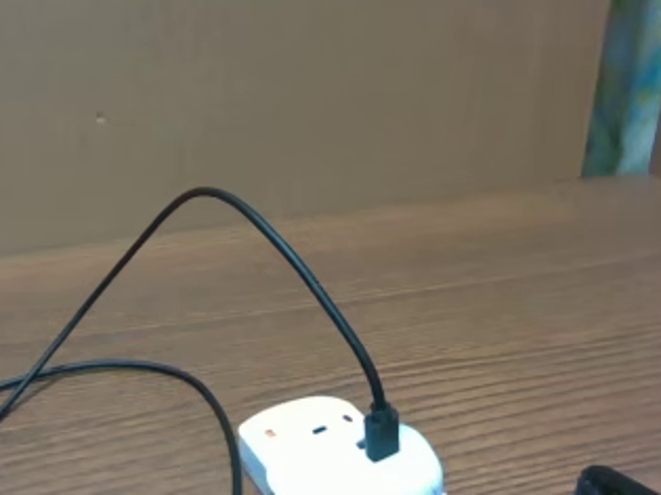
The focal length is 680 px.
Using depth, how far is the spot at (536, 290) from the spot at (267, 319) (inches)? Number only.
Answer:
7.8
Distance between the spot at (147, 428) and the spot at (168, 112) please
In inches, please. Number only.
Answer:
12.0
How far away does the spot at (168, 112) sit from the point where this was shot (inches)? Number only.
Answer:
22.9
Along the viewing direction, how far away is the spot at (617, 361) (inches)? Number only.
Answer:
17.4
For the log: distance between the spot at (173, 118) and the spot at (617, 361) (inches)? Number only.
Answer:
15.4
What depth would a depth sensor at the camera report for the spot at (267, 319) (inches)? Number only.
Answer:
19.0
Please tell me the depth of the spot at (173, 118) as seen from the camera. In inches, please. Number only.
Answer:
23.1
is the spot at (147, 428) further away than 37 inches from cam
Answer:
no
